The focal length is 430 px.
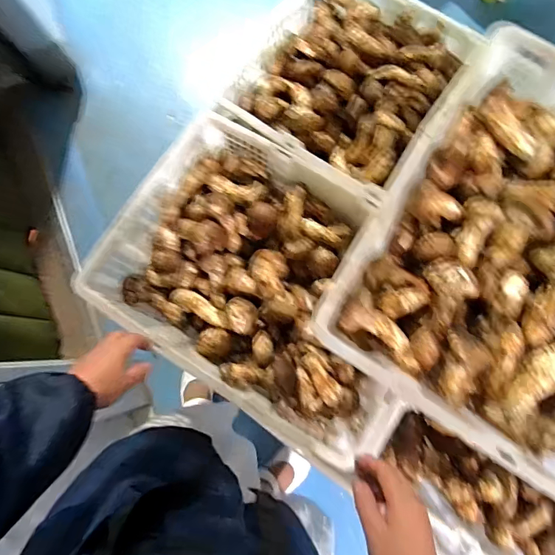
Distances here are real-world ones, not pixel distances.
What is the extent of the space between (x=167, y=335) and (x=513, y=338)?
456 millimetres

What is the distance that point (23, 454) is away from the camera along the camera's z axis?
1.311 ft

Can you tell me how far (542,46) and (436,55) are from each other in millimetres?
214

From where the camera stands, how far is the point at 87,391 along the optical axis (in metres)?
0.459

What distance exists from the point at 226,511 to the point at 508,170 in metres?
0.545

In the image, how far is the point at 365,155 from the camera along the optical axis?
0.703 meters

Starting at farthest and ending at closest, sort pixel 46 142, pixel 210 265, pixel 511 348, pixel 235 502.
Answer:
pixel 46 142, pixel 210 265, pixel 235 502, pixel 511 348

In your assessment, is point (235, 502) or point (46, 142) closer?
point (235, 502)

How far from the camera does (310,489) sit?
3.868ft

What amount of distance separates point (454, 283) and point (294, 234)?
0.860 ft

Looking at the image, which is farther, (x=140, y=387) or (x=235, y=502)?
(x=140, y=387)

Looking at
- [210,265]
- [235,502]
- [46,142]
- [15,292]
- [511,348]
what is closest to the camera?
[511,348]

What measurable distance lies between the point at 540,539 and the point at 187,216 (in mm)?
697

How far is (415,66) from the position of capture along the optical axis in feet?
2.238

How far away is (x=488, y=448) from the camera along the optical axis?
1.421 ft

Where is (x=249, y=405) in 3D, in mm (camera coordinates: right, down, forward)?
(-34, 168, 621)

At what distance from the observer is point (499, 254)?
1.600 ft

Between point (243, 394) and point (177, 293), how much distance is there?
187 mm

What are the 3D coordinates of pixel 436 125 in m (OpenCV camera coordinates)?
(0.194, -0.185, 0.489)

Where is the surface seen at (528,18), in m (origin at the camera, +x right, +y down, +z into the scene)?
(1.011, -1.044, 1.533)

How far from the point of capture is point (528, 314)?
0.484 meters

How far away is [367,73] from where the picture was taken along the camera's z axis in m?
0.716

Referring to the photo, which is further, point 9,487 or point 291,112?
point 291,112
